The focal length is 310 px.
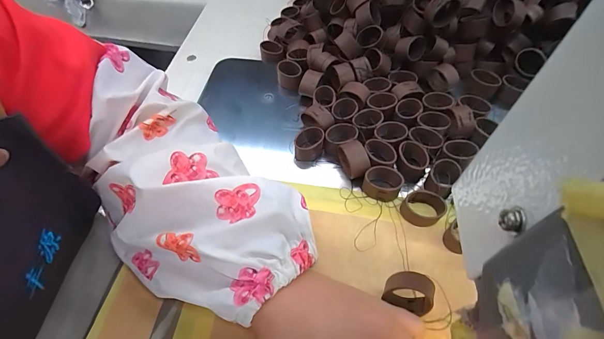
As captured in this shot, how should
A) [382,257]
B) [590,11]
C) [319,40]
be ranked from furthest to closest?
1. [319,40]
2. [382,257]
3. [590,11]

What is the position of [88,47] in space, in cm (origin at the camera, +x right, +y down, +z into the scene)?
(-14.1, -8.1, 20.6)

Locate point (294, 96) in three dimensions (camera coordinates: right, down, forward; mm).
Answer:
(-8, -81, 347)

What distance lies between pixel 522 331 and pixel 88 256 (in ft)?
0.95

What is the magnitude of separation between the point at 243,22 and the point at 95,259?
2.149 feet

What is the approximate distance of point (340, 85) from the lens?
33.0cm

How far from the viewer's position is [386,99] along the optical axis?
1.042 feet

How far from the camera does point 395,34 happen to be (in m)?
0.35

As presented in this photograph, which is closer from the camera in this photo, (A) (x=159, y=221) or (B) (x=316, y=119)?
(A) (x=159, y=221)

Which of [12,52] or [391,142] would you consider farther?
[391,142]

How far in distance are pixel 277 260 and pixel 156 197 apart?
0.269 feet

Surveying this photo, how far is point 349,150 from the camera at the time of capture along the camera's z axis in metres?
0.27

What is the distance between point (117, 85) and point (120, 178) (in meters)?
0.07

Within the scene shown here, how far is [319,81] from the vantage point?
332 millimetres

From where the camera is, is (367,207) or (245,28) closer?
(367,207)

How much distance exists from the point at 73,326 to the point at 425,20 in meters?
0.41

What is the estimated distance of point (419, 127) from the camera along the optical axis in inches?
11.74

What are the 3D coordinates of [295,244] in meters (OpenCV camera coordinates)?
(-0.004, 0.047, 0.196)

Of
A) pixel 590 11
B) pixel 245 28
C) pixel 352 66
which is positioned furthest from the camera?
pixel 245 28

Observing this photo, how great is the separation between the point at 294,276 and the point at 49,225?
147 mm

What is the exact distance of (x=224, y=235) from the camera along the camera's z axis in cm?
18.4

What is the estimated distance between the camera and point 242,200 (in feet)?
0.65

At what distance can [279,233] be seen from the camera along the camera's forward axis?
19.3 cm
